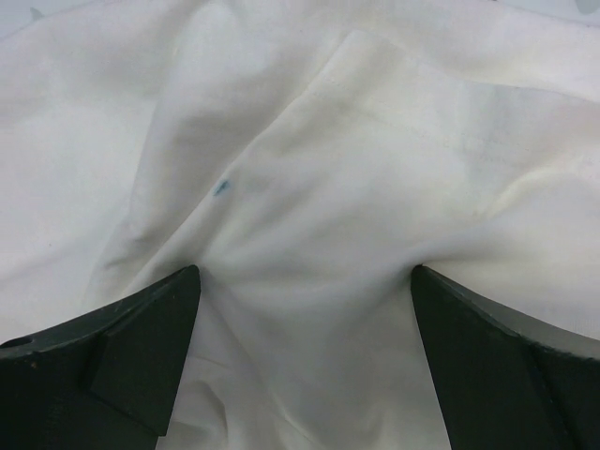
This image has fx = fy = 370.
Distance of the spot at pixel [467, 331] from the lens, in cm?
9.7 centimetres

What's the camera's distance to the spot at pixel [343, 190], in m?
0.141 metres

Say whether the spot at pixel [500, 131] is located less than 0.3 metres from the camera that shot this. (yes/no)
yes

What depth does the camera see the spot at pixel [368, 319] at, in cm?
14.9 centimetres

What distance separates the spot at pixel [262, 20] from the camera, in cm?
14.1 centimetres

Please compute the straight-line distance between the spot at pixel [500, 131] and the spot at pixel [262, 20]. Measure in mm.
101 millimetres

